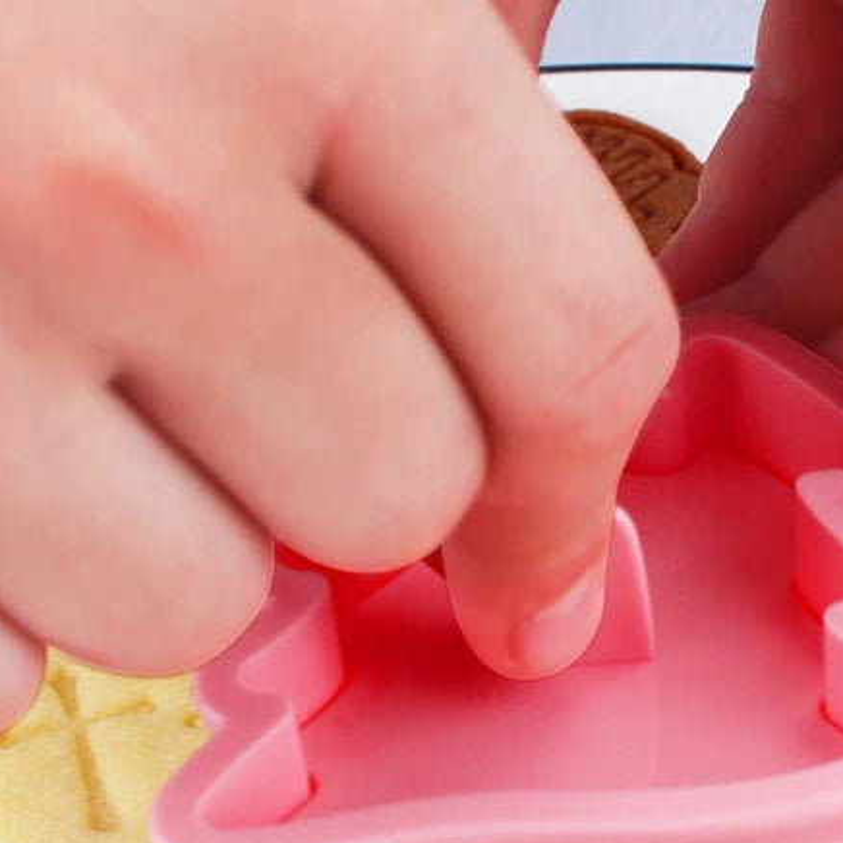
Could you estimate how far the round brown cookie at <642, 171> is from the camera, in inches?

15.2

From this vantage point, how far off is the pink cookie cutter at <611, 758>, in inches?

8.5

